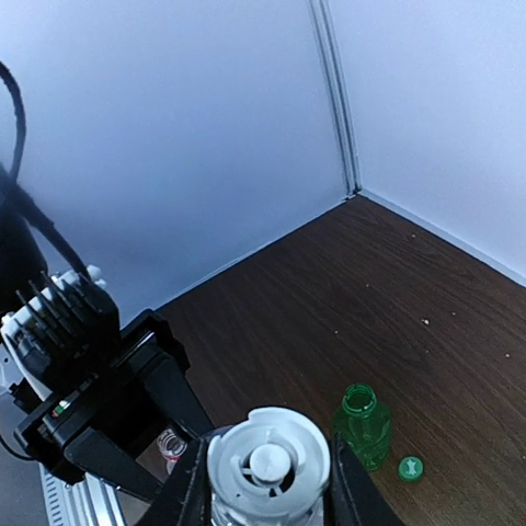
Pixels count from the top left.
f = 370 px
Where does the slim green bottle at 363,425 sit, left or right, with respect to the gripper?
Right
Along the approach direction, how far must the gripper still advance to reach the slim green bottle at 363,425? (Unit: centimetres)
16.6 centimetres
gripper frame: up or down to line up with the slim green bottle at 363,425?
Down
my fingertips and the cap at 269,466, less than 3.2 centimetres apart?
Yes
